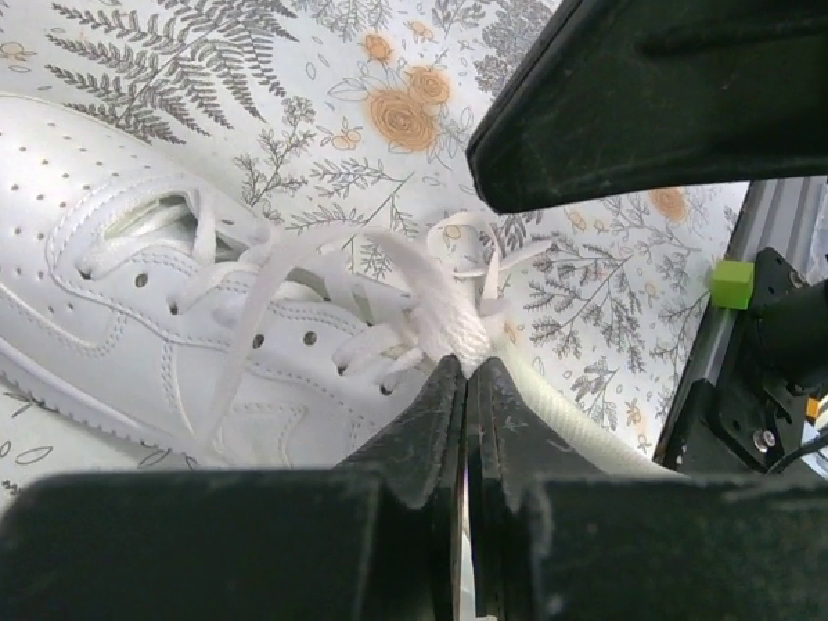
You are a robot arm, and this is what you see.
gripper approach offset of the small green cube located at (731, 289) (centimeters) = 19.5
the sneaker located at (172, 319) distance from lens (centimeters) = 16.5
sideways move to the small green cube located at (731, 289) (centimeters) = 18.0 right
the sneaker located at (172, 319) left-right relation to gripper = left
